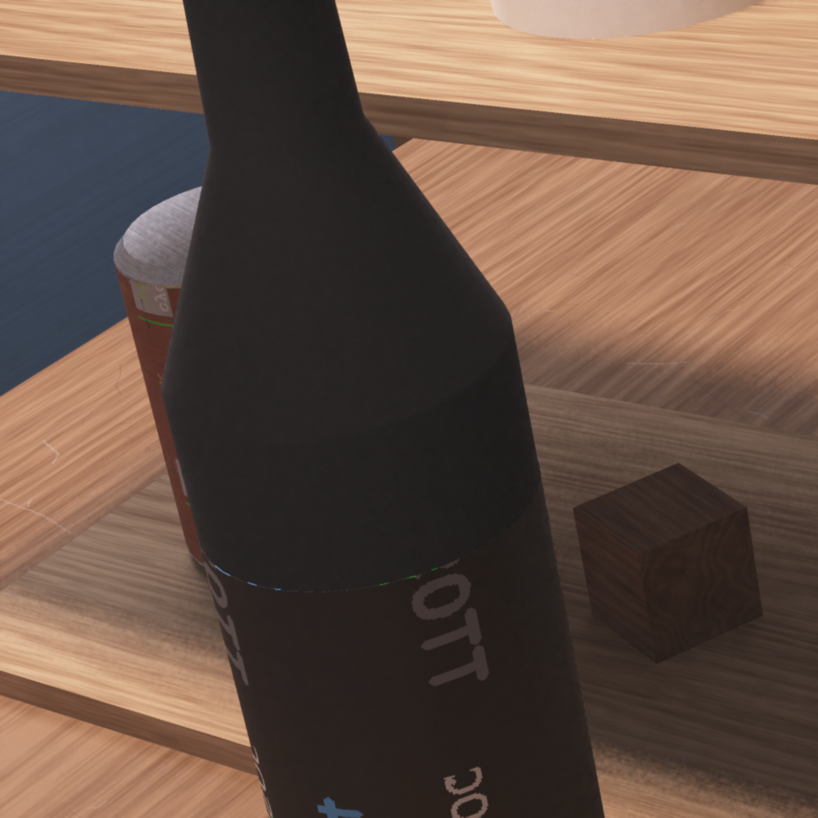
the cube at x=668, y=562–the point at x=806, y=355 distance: 20 cm
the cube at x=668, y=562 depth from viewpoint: 76 cm
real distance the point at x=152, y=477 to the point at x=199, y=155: 31 cm
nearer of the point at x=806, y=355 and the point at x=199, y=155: the point at x=806, y=355
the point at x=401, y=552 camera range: 56 cm
